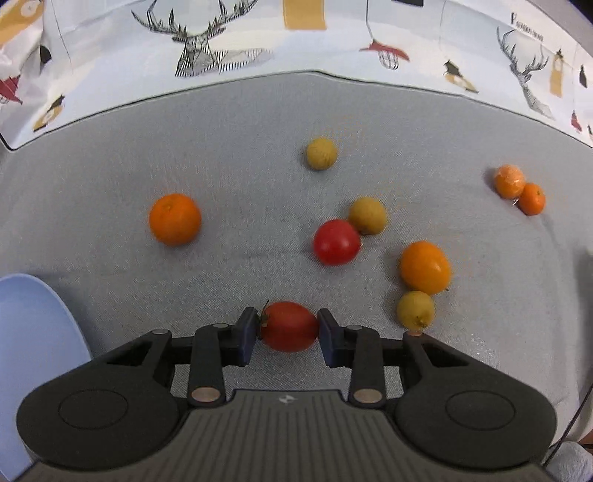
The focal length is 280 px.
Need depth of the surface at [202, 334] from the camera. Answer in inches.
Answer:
About 4 in.
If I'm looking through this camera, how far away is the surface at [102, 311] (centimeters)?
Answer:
About 16 cm.
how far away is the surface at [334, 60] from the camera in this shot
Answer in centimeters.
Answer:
About 28 cm.
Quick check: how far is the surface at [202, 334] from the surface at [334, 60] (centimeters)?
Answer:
About 33 cm.
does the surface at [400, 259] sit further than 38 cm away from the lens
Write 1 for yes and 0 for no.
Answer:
0
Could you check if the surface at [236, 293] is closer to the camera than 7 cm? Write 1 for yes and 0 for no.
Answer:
0
